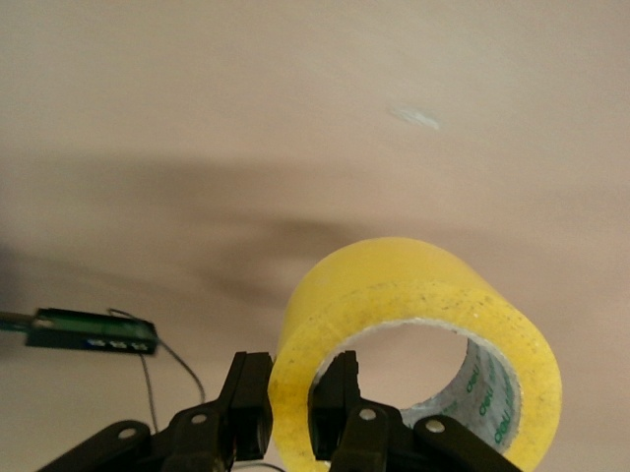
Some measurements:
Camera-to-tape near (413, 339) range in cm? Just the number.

30

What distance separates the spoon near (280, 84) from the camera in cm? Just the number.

no spoon visible

